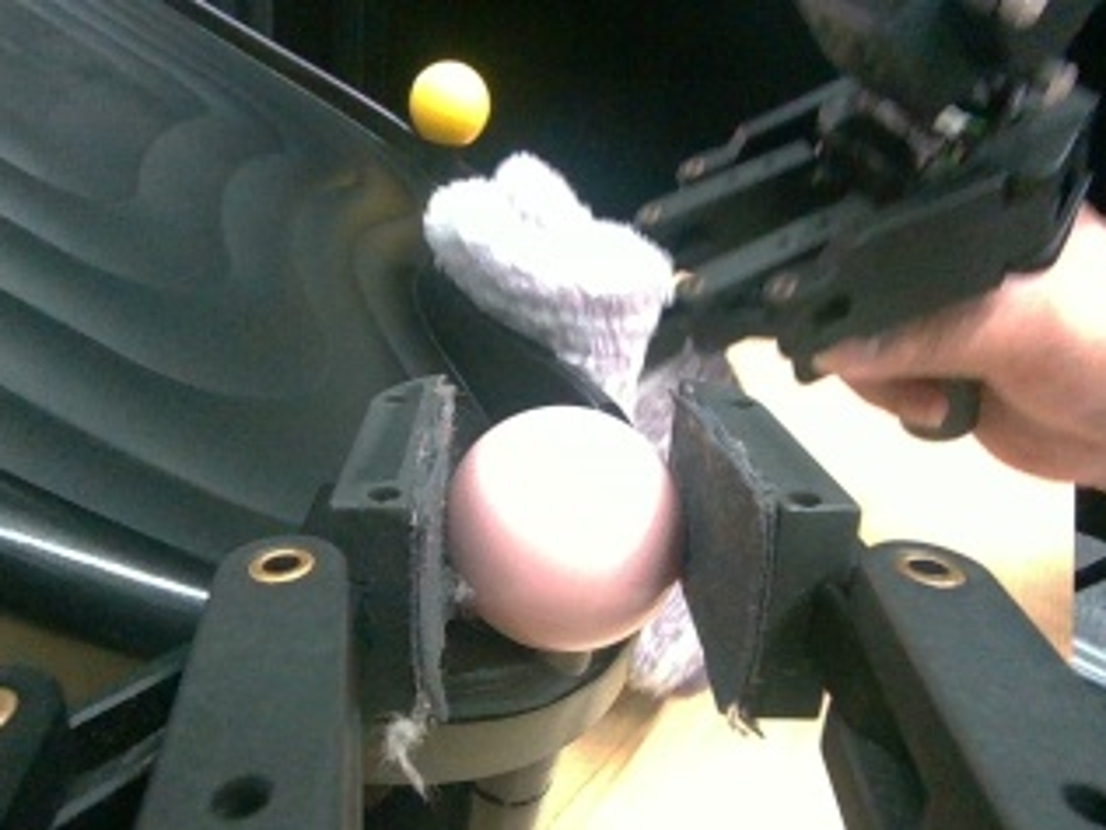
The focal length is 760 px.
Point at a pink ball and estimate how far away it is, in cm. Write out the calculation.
Pixel: (565, 502)
Endpoints: (565, 407), (565, 649)
Apparent size = 649 - 407 = 242 px
True size ≈ 3.1 cm
Depth = focal length * true size / apparent size = 760 * 3.1 / 242 = 9.7 cm
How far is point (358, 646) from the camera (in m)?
0.070
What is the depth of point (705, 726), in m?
0.233
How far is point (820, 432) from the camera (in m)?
0.391
